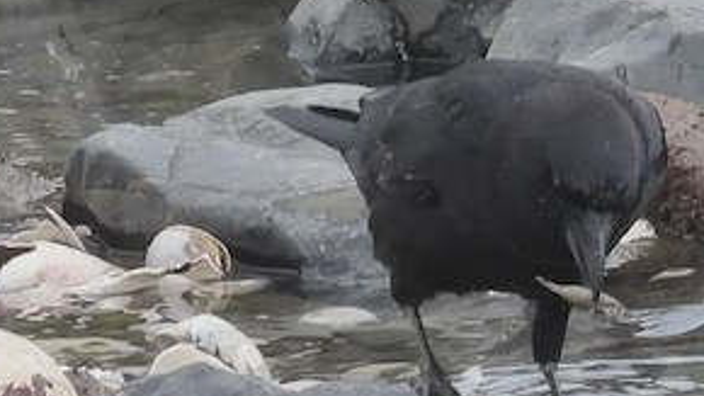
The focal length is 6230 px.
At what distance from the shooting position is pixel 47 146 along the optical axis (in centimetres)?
1930

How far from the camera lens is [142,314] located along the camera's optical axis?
15.6 metres

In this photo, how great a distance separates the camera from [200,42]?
22507mm

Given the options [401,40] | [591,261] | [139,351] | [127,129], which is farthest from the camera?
[401,40]

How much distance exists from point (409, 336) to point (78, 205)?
245 cm

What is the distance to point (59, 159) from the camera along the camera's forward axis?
19.0 meters

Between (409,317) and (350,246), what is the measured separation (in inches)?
94.3

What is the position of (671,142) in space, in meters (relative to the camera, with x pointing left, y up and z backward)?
(-0.85, 0.15, -16.56)

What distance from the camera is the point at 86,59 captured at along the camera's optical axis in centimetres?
2208

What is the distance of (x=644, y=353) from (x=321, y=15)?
6953mm

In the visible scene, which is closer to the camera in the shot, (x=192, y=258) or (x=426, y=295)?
(x=426, y=295)

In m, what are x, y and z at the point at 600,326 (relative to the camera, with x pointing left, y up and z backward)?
(-0.60, -0.31, -15.13)

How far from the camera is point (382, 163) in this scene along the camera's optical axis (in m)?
13.2

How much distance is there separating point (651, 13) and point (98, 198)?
1725 mm

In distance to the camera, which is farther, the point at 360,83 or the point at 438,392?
the point at 360,83

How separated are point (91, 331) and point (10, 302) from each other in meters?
0.46

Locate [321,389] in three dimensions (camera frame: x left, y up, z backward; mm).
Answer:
(60, -379, -12317)

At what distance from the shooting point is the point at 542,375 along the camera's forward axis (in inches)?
550

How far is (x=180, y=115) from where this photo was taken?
64.0 feet

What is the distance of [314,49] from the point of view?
70.2ft

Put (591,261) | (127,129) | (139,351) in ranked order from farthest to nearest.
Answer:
(127,129), (139,351), (591,261)

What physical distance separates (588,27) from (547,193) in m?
5.92

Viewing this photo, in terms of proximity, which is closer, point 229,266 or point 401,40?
point 229,266
